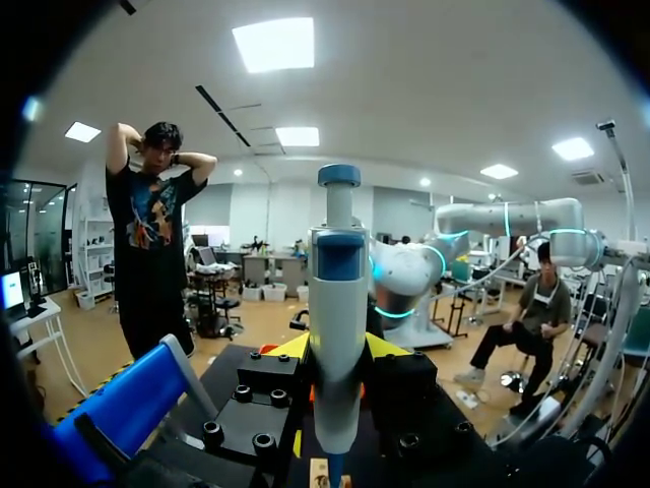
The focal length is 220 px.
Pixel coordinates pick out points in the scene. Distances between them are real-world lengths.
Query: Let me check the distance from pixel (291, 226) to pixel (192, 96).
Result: ~3.93 m
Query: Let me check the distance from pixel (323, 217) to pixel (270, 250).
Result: ~1.52 m
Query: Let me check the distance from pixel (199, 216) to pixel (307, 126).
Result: ~4.28 m
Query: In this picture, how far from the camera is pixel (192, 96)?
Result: ~1.41 m
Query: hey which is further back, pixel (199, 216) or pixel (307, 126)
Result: Pixel (199, 216)
